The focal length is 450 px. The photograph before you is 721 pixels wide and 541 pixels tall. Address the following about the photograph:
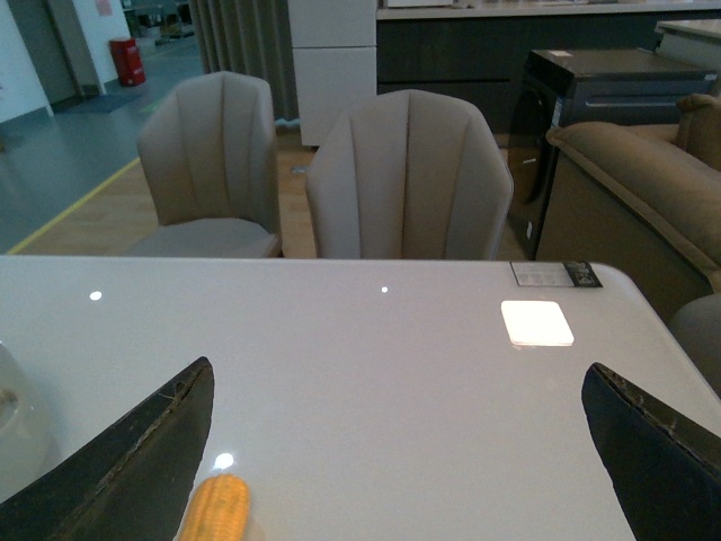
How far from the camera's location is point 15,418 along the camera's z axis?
40.6 centimetres

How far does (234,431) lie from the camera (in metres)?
0.512

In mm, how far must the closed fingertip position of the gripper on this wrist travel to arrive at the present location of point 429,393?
485

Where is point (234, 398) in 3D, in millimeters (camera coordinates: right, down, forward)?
(-157, 152, 556)

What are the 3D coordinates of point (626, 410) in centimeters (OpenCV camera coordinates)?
(5.1, 2.6, 8.5)

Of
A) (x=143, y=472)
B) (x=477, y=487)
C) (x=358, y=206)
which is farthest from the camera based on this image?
(x=358, y=206)

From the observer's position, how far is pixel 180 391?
0.085 meters

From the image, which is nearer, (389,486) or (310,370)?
(389,486)

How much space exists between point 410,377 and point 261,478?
224 mm

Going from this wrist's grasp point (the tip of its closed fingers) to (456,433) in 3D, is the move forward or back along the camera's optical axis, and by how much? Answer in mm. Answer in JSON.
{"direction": "forward", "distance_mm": 410}

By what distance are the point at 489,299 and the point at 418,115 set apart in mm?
493

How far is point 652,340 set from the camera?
63.7cm

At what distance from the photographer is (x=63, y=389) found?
568mm

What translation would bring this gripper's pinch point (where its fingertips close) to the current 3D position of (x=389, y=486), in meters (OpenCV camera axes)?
(0.021, 0.192, 0.354)

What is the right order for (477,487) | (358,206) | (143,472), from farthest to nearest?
1. (358,206)
2. (477,487)
3. (143,472)

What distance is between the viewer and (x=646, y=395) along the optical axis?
0.087 metres

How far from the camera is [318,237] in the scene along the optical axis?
105.0 cm

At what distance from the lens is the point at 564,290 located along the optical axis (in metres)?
0.742

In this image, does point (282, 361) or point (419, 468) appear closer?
point (419, 468)

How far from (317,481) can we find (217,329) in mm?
307

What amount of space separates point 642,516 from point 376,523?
1.281 feet

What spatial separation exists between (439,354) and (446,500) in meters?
0.214

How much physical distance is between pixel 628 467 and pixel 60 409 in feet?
2.057

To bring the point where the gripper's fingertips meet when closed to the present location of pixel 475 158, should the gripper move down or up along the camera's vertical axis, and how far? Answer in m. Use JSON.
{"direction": "up", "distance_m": 0.279}

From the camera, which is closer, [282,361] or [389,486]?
[389,486]

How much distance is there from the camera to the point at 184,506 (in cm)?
8.7

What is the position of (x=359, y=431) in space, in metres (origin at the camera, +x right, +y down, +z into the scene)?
(-0.001, 0.178, 0.513)
